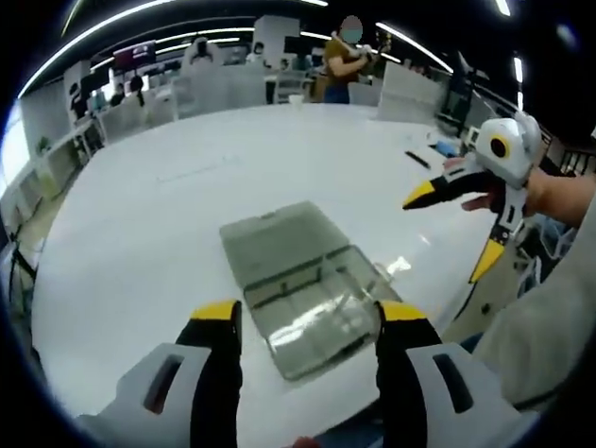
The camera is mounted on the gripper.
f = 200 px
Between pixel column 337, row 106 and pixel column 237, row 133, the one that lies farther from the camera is pixel column 337, row 106.
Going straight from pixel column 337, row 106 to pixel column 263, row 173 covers 95.1 centimetres.
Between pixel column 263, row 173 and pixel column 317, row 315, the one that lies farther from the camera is pixel column 263, row 173.
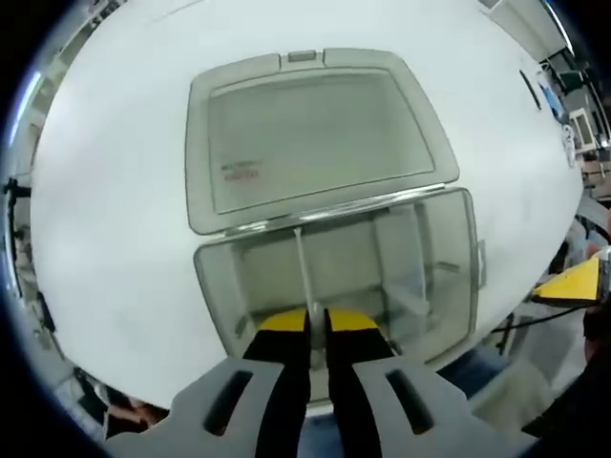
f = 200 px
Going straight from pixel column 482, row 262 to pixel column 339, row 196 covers 11.5 centimetres.
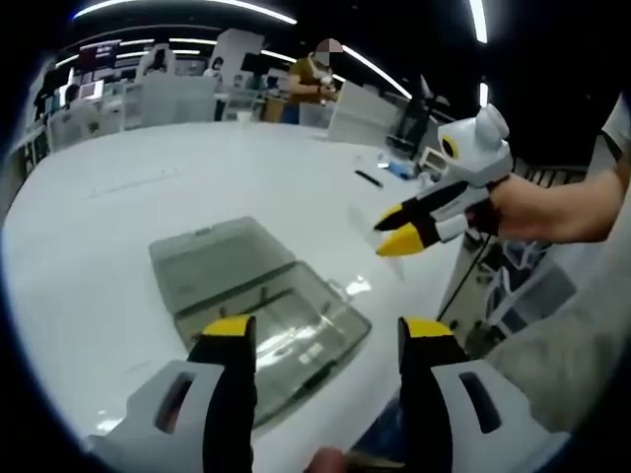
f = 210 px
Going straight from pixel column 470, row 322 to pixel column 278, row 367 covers 179.9 centimetres.
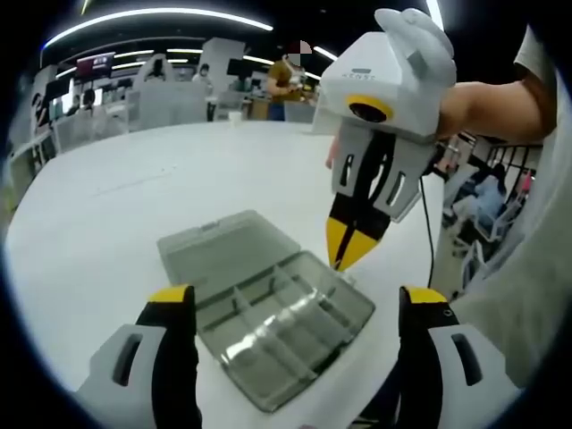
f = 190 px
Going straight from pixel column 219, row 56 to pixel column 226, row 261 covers 514.8 centimetres.
